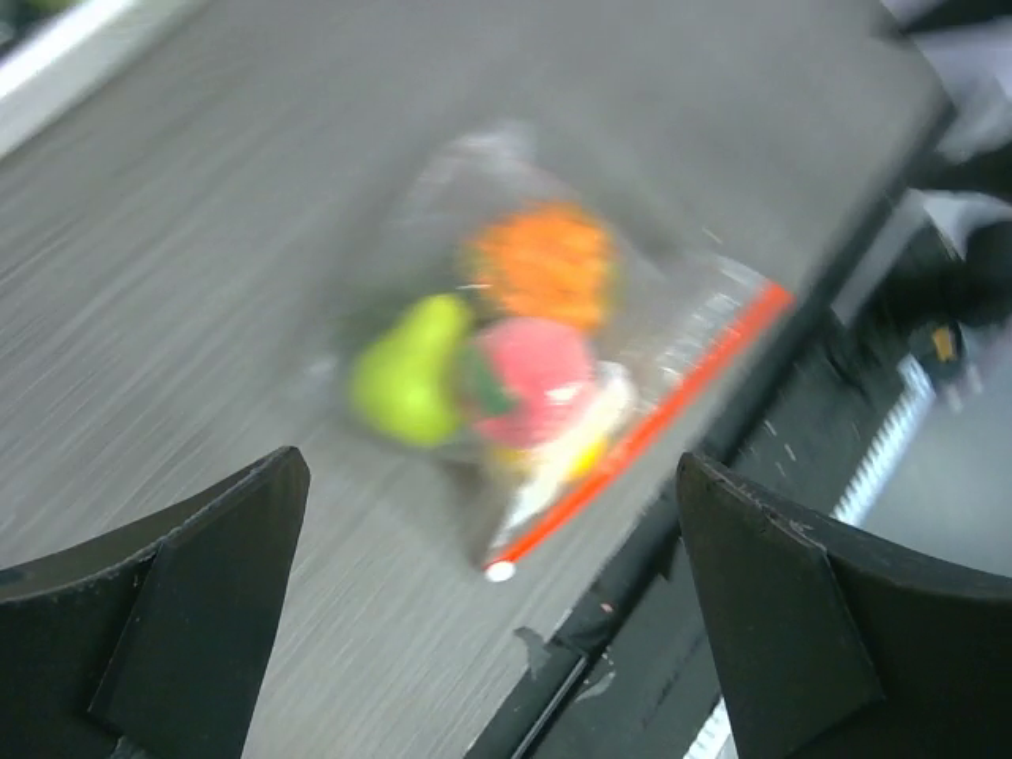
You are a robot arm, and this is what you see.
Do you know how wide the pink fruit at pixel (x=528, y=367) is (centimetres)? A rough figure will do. 7
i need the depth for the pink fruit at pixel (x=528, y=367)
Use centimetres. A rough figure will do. 33
